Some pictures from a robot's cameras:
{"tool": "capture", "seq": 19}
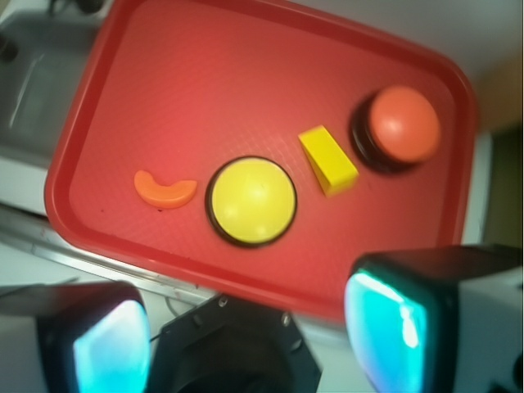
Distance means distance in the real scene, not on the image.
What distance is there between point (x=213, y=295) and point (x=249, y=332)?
The Euclidean distance from point (x=213, y=295) to point (x=249, y=332) measures 47 mm.
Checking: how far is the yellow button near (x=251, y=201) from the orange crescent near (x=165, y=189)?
The distance of the yellow button near (x=251, y=201) from the orange crescent near (x=165, y=189) is about 83 mm.
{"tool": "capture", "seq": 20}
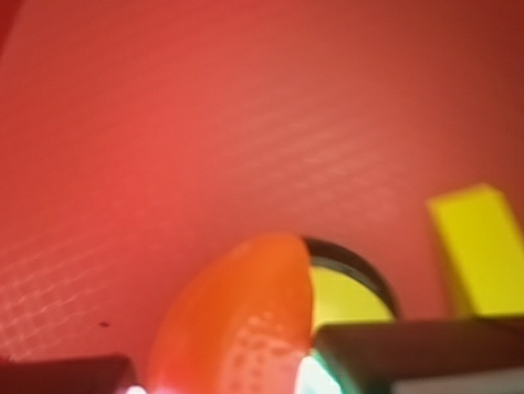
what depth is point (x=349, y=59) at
From the lens, point (x=349, y=59) is about 196 mm away.
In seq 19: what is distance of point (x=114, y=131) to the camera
Along the camera's viewing axis, point (x=114, y=131) is 263 mm out.
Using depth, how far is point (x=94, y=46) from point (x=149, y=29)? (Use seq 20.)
The 3D distance between point (x=94, y=46) and point (x=149, y=29) comes to 26 mm.
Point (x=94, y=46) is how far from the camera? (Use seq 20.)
Looking through the camera, point (x=94, y=46) is about 193 mm away.
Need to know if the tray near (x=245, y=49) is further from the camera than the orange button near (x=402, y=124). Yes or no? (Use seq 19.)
yes
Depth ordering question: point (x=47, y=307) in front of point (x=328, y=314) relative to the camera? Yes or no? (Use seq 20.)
no
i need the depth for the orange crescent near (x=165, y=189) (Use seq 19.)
The orange crescent near (x=165, y=189) has a depth from the camera of 249 mm.
